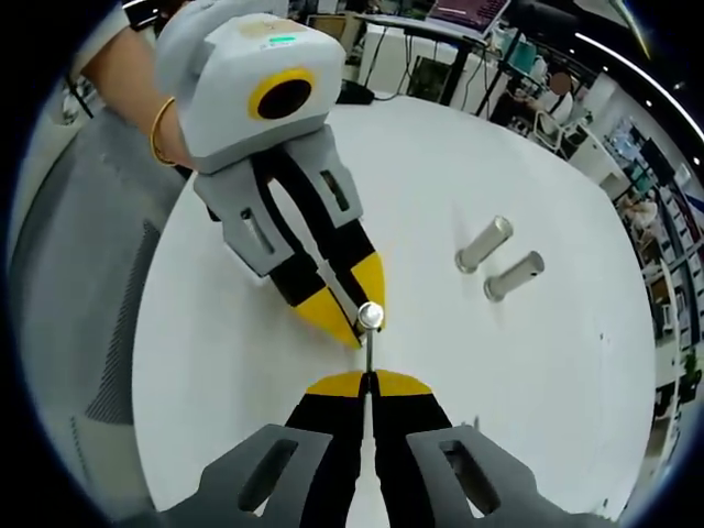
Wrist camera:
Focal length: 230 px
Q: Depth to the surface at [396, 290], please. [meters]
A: 0.188 m.
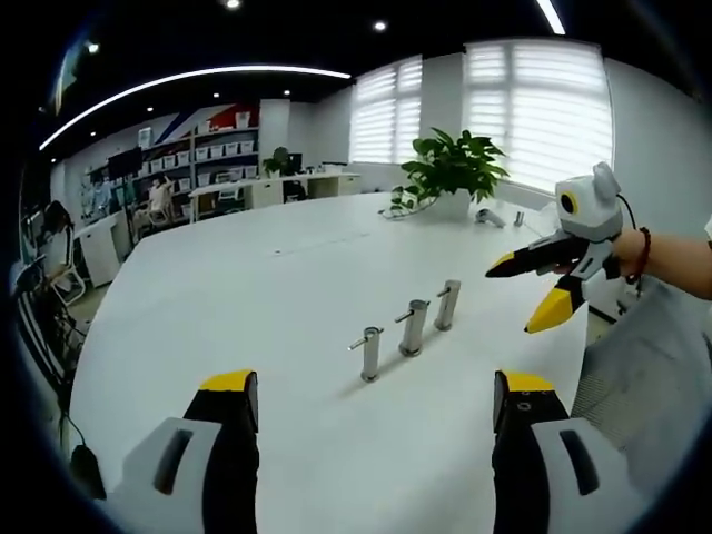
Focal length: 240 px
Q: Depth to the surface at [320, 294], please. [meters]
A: 0.359 m.
